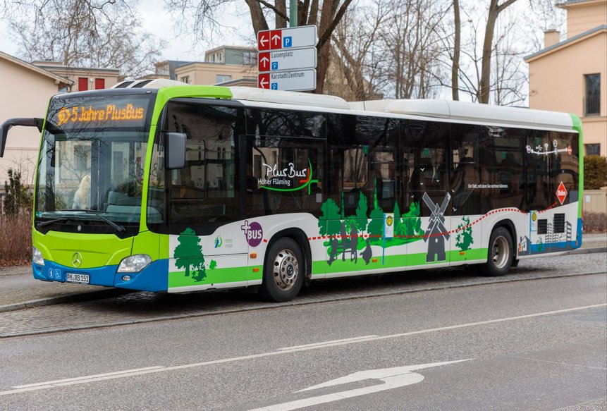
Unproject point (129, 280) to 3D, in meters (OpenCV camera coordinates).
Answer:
(-2.22, 0.96, 10.86)

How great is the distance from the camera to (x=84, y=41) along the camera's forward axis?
2169 cm

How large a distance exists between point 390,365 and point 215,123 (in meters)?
4.86

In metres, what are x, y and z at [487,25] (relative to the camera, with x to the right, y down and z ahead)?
(6.49, -6.34, 29.97)

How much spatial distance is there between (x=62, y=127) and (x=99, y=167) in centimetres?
97

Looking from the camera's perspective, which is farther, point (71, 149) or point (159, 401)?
point (71, 149)

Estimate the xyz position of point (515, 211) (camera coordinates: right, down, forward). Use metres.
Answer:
(4.29, 0.11, 17.20)

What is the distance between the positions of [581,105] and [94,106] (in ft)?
132

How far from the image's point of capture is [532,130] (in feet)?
57.8

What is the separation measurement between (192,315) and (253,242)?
146 cm

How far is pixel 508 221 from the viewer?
17.1 metres

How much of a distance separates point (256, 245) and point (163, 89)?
2599 mm

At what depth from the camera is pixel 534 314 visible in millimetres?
11812

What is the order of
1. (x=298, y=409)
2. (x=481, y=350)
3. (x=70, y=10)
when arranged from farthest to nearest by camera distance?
(x=70, y=10) > (x=481, y=350) > (x=298, y=409)

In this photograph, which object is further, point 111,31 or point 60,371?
point 111,31

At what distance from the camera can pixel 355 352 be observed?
8742 mm

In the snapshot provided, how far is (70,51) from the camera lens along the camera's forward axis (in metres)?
50.8

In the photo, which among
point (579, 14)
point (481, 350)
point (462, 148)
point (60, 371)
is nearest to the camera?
point (60, 371)

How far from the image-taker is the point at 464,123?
52.9ft

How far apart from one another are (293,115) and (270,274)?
2421 mm

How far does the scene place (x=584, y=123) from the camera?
153 ft

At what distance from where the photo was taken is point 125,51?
59.5 meters

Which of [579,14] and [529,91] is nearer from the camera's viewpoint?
[529,91]
